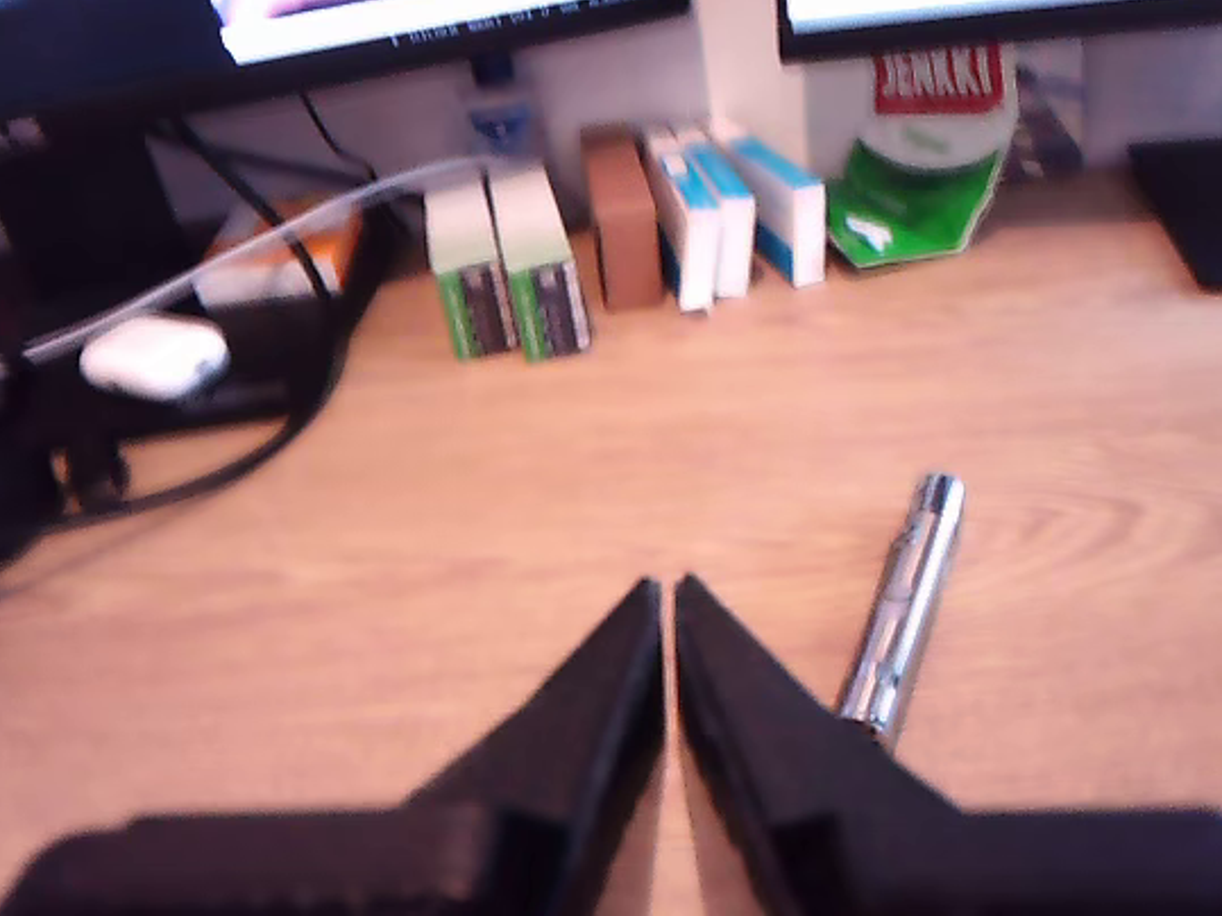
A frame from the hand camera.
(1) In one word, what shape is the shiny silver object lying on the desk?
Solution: Cylindrical
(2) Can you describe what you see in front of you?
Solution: I see a wooden desk with a shiny metal cylinder lying on it and my dark gripper fingers in the foreground. Along the back are several small boxes, a green and white package labelled JENKKI, and the lower edges of two screens. Dark cables and a small white object are on the left.
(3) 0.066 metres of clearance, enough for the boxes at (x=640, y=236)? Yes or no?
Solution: yes
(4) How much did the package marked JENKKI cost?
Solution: I can't tell its price from what I see.
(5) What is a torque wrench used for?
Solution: Tightening bolts to a set torque
